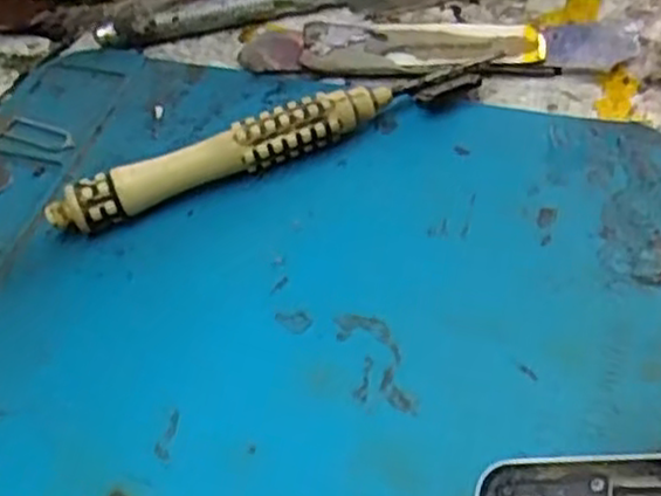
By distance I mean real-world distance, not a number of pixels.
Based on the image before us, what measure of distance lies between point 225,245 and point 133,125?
5.6cm

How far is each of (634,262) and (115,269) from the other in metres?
0.127

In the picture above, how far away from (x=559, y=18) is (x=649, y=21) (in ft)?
0.087

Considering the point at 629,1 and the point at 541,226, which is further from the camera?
the point at 629,1

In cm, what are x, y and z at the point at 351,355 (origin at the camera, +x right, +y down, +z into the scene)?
(0.5, 2.4, 19.2)

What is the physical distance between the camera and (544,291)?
0.641 ft

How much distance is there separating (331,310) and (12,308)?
0.260 ft

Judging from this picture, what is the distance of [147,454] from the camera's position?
0.607 ft

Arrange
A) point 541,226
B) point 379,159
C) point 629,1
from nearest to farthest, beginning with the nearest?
1. point 541,226
2. point 379,159
3. point 629,1

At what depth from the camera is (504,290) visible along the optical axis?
7.78 inches

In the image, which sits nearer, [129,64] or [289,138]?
[289,138]

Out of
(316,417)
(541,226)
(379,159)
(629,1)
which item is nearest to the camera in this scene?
(316,417)

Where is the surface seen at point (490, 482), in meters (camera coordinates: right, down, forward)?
(0.031, 0.045, 0.162)

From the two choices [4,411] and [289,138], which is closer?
[4,411]

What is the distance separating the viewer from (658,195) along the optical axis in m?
0.205

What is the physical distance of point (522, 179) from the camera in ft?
0.705

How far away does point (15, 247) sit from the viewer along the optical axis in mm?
225

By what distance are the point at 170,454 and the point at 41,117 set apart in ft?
0.395

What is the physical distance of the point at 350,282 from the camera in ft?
0.670

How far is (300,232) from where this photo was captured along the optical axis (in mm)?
216

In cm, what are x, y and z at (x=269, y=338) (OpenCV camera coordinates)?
(-1.4, 2.1, 19.8)

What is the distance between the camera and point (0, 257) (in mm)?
224

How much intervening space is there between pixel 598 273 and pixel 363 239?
0.058m
